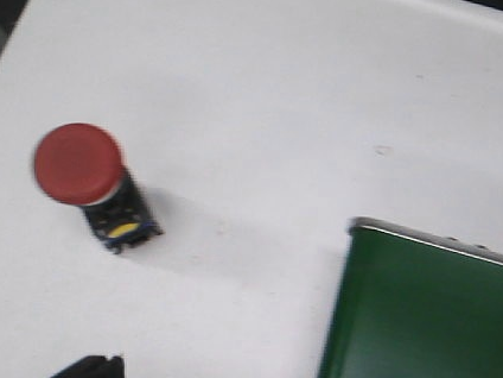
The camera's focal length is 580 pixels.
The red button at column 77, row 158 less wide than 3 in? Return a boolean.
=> True
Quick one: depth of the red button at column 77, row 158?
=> 10.0 in.
